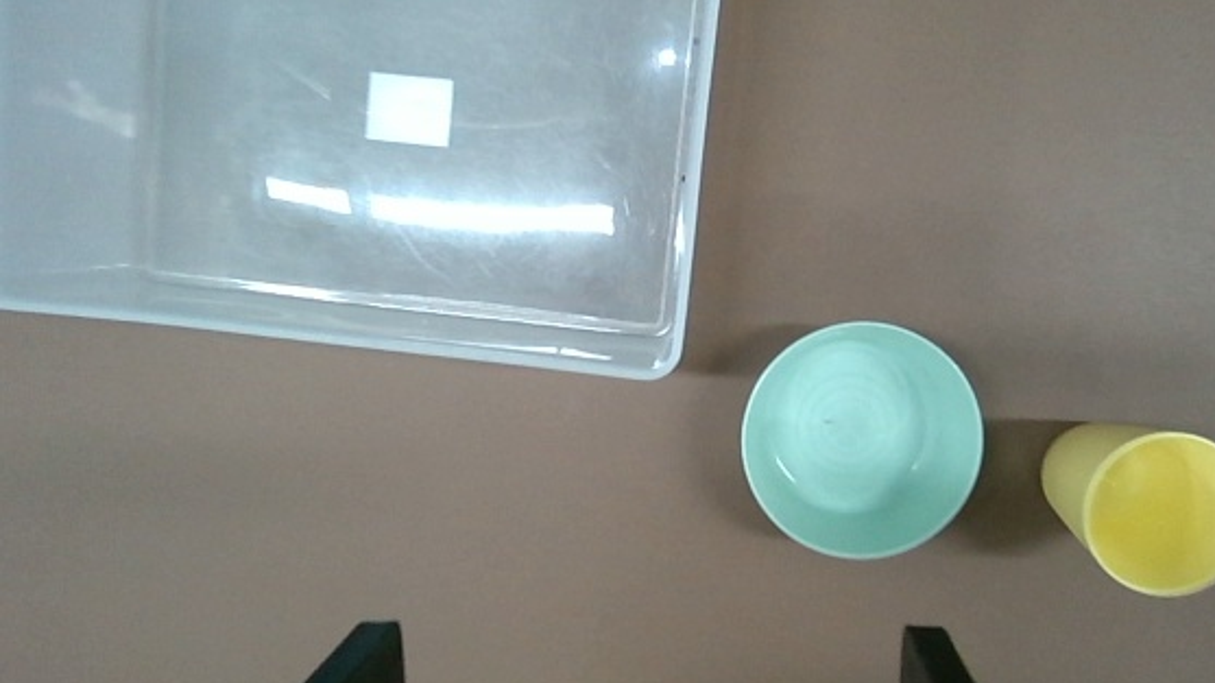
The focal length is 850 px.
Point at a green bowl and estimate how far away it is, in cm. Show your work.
Position in the image: (864, 424)
Opposite edges: (742, 440), (982, 440)
Size in pixels = 982 - 742 = 240 px
Physical size: about 12.1 cm
Depth = focal length * physical size / size in pixels = 850 * 12.1 / 240 = 42.9 cm
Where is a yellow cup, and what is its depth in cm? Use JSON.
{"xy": [1157, 500], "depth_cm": 43.6}
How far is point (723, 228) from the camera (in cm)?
45.4
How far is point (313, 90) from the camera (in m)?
0.45
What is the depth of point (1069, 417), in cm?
46.0
